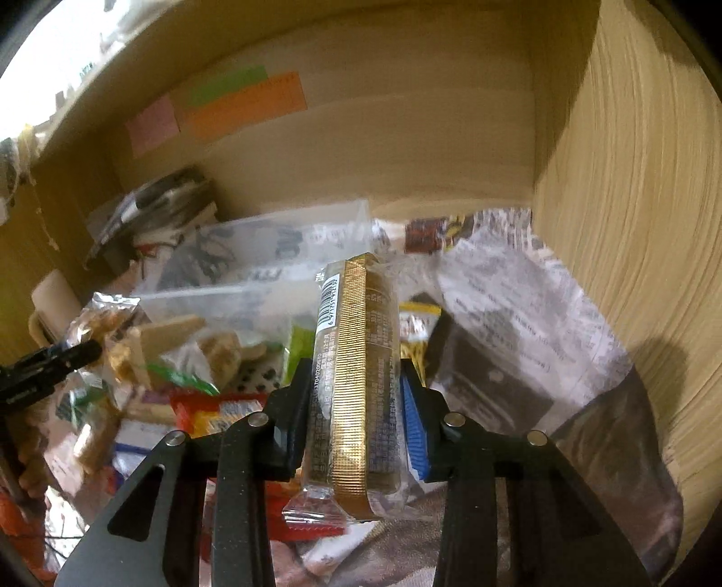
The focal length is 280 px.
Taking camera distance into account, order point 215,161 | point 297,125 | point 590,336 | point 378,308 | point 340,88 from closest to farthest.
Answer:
point 378,308 < point 590,336 < point 340,88 < point 297,125 < point 215,161

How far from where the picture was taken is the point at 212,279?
38.0cm

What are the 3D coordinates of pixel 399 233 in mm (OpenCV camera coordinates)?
(66, -94, 391)

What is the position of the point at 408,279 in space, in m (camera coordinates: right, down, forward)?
(0.060, -0.021, 0.300)

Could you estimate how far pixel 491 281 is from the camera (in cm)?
27.5

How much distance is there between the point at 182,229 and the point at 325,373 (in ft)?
1.242

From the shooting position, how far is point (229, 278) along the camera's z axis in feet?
1.210

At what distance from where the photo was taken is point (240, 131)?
0.349 meters

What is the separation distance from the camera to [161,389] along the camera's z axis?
17.9cm

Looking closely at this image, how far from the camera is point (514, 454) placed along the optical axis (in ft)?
0.194

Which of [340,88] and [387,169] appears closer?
[340,88]

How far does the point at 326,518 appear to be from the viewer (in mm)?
73

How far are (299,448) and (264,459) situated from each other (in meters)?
0.014

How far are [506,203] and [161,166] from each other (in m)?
0.607

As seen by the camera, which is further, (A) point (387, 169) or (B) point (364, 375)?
(A) point (387, 169)

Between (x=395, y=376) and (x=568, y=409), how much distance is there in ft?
0.487

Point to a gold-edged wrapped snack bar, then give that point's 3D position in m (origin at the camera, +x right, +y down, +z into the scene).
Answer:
(357, 384), at (0.001, 0.030, 0.094)

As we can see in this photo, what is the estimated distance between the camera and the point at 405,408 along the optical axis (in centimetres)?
9.1
